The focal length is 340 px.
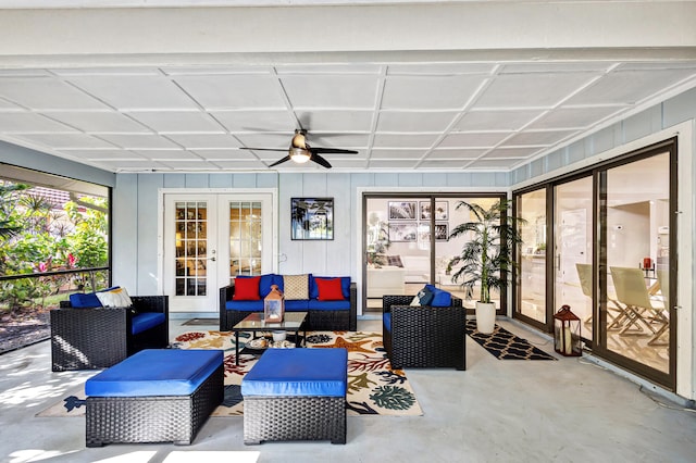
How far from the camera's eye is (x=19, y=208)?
545cm

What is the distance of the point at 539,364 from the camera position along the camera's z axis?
369 cm

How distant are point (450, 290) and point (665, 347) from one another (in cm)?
480

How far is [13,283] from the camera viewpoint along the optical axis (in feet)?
16.5

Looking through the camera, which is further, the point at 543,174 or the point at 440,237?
the point at 440,237

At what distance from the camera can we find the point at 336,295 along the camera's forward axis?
206 inches

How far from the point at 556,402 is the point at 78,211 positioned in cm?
773

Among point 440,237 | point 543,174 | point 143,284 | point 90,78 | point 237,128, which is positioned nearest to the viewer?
point 90,78

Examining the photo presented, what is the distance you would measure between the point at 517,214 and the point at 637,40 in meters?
4.30

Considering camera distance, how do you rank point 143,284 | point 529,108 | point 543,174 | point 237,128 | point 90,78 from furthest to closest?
point 143,284
point 543,174
point 237,128
point 529,108
point 90,78

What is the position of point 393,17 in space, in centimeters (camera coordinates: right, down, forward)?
(23, -110, 174)

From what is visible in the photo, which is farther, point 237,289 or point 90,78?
point 237,289

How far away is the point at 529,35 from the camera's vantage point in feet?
5.65

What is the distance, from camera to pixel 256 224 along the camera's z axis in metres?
6.10

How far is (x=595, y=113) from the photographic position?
3.32 meters

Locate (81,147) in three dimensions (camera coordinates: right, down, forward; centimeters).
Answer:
(-355, -112, 450)

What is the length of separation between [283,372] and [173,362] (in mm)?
851

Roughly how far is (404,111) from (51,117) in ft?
11.6

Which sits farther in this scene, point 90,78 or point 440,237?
point 440,237

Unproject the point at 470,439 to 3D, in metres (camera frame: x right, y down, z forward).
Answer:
(0.83, 1.42, 2.30)

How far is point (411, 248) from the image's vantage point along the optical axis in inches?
285

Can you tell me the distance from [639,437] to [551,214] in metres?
3.01

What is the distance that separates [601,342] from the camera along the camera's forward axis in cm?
372
